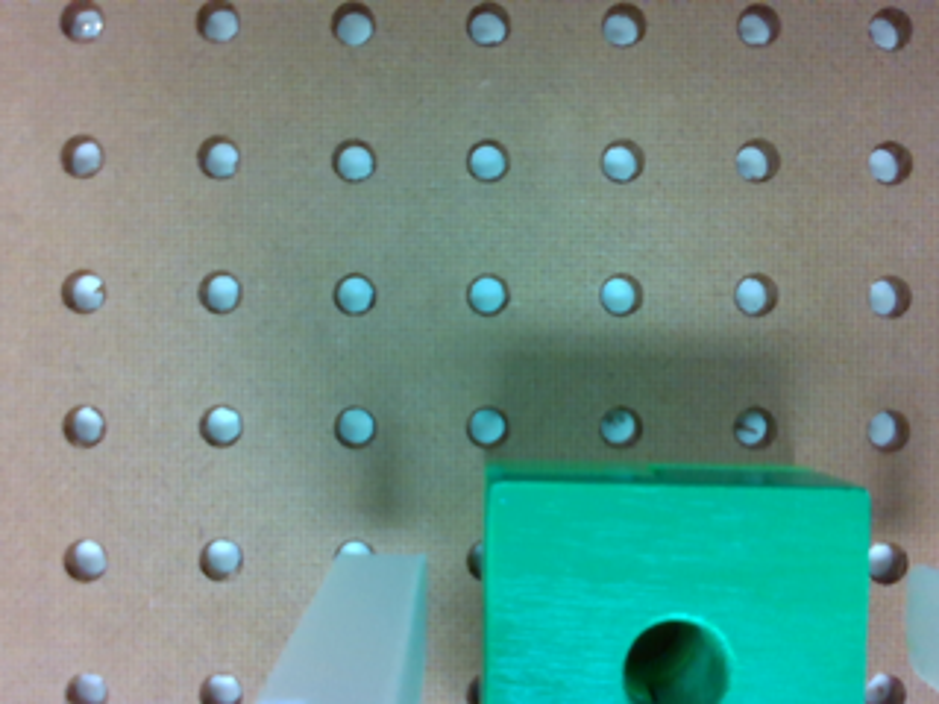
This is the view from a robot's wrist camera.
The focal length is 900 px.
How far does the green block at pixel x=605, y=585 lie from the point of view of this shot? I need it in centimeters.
13.6cm.
